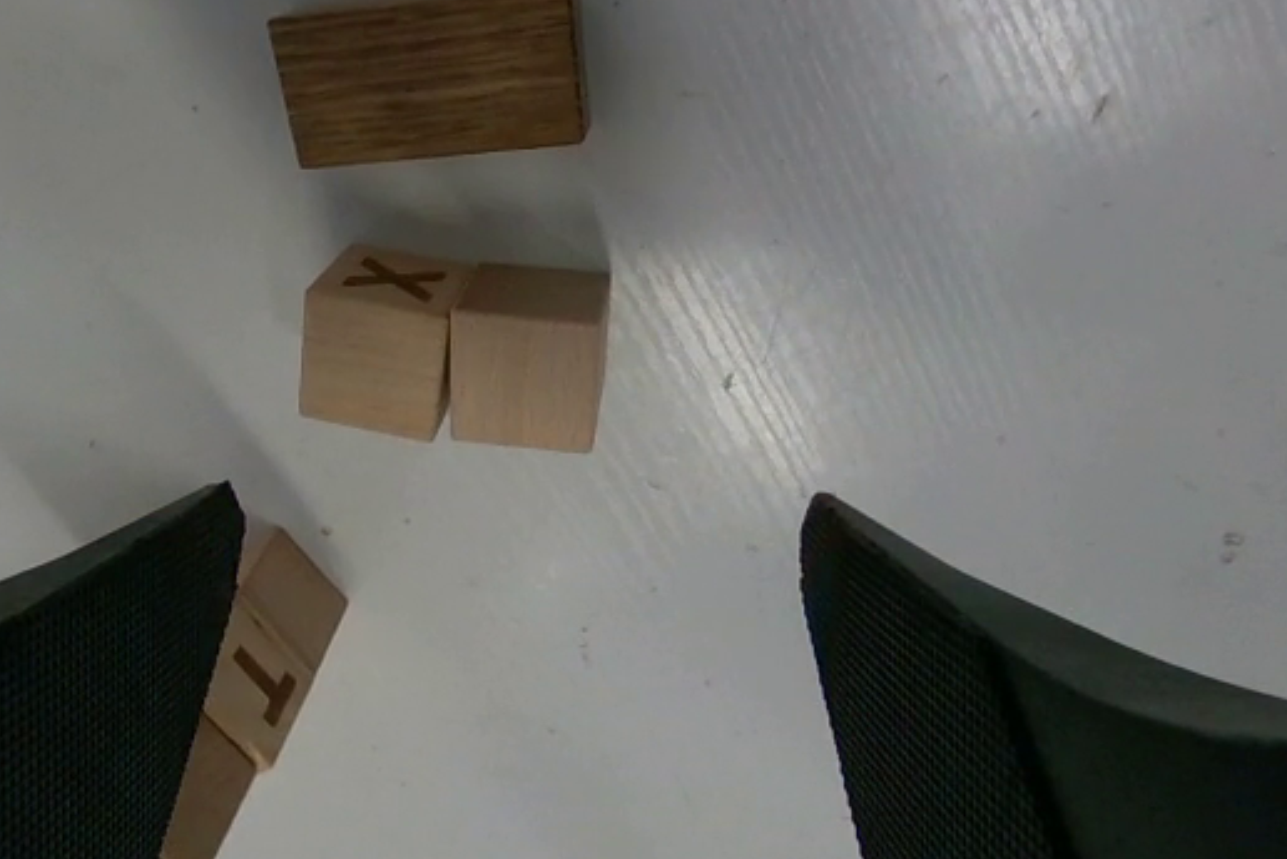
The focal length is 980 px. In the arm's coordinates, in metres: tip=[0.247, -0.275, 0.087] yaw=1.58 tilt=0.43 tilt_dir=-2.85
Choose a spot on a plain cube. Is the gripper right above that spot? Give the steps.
Plain cube: pixel (526, 324)
Spot straight below the gripper: (560, 364)
Error right in the picture: about -0.007 m
Error up in the picture: about 0.008 m
Picture right, in the arm's axes = (cos(yaw), sin(yaw)) = (cos(1.58), sin(1.58)) = (-0.009, 1.000)
Picture up, in the arm's axes = (-sin(yaw), cos(yaw)) = (-1.000, -0.009)
Move = error right * picture right + error up * picture up = -0.007 * (-0.009, 1.000) + 0.008 * (-1.000, -0.009) = (-0.008, -0.007) m
Goal = tip + move = (0.247, -0.275) + (-0.008, -0.007) = (0.239, -0.282) m
Length of the move = sqrt((-0.008)^2 + (-0.007)^2) = 0.011 m
Lined up (within 0.02 m)? 0.011 < 0.02, so yes
